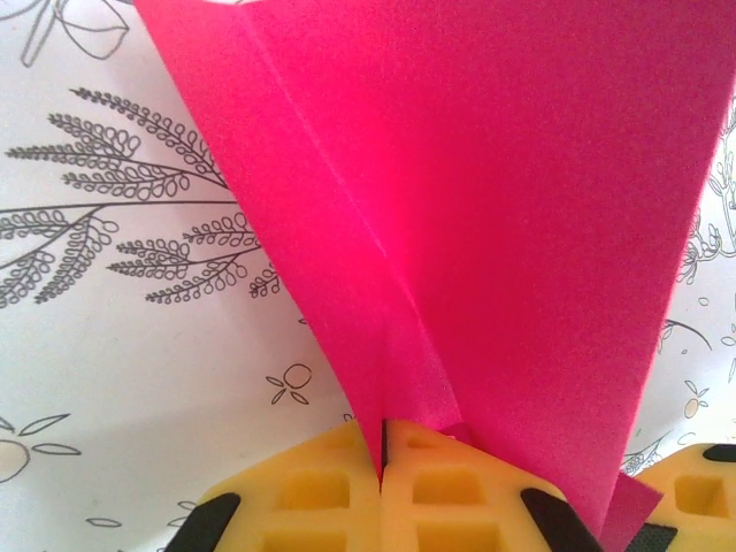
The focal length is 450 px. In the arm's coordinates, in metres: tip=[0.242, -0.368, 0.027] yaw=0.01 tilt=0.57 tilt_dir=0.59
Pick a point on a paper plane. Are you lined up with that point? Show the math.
Paper plane: at (483, 230)
Spot straight below the gripper: (356, 418)
Error right in the picture ~ 0.014 m
Error up in the picture ~ 0.044 m
Picture right, in the arm's axes = (cos(yaw), sin(yaw)) = (cos(0.01), sin(0.01)) = (1.000, 0.010)
Picture up, in the arm's axes = (-sin(yaw), cos(yaw)) = (-0.010, 1.000)
Move = error right * picture right + error up * picture up = 0.014 * (1.000, 0.010) + 0.044 * (-0.010, 1.000) = (0.014, 0.044) m
New position = tip + move = (0.242, -0.368) + (0.014, 0.044) = (0.256, -0.324) m
Distance to move = sqrt(0.014**2 + 0.044**2) = 0.046 m
Lined up (within 0.02 m)? 0.046 >= 0.02, so no
